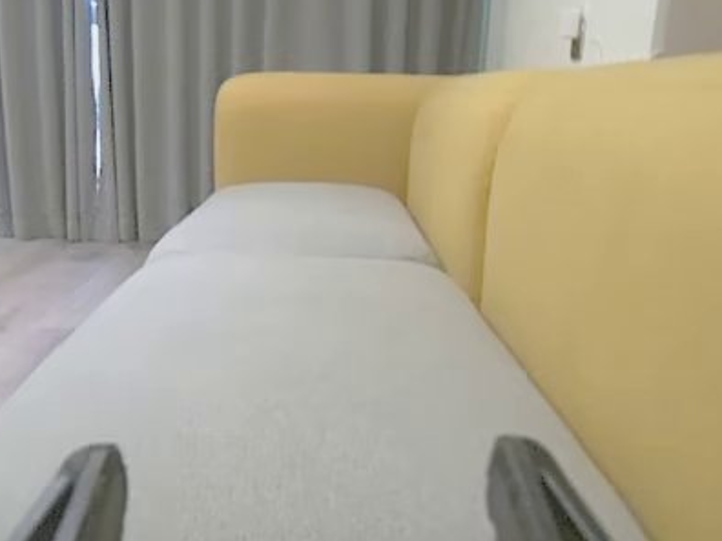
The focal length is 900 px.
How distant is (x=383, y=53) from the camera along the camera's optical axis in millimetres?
3567

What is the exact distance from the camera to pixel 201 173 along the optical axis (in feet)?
11.847

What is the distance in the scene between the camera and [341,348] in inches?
37.29

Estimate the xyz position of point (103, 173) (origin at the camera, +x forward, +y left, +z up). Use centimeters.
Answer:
(359.9, 103.1, 38.0)

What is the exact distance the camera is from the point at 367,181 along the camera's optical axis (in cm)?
274.5

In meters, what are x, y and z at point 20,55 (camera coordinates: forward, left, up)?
(3.506, 1.311, 0.822)

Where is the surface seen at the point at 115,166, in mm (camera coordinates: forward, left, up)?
(3596, 977, 408)

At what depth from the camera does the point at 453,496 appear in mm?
623

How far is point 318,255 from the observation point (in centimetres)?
149.3

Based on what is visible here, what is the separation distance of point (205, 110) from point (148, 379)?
2.872 meters

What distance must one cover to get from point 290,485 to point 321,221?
136.1 cm

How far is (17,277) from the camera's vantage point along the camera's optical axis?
290.4cm

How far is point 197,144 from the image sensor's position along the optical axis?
3.591m

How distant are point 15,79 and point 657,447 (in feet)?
10.934

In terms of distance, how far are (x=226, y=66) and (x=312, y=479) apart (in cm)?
309.9

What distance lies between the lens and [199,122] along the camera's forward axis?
3581 mm

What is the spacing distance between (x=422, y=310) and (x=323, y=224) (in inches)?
30.12
